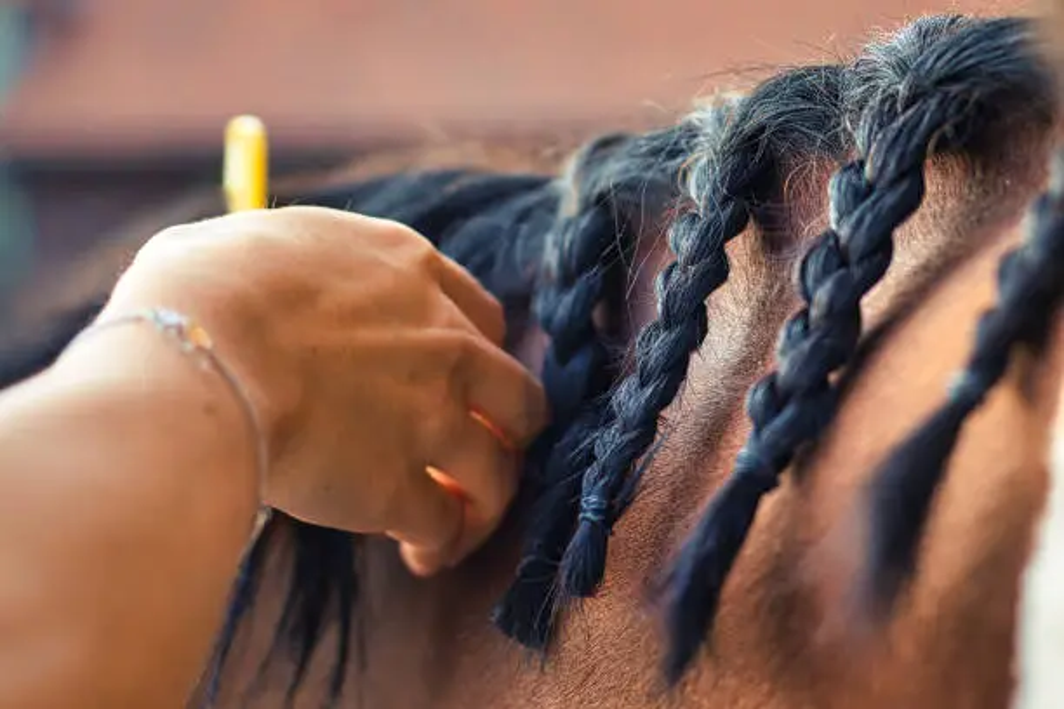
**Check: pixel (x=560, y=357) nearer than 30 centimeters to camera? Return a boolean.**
False

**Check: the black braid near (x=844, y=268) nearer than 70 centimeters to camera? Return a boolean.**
True

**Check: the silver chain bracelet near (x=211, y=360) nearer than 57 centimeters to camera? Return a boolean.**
True

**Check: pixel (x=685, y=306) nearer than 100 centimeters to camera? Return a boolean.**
True

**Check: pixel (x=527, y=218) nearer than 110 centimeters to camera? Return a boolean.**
True

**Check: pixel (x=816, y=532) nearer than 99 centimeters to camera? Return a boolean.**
True

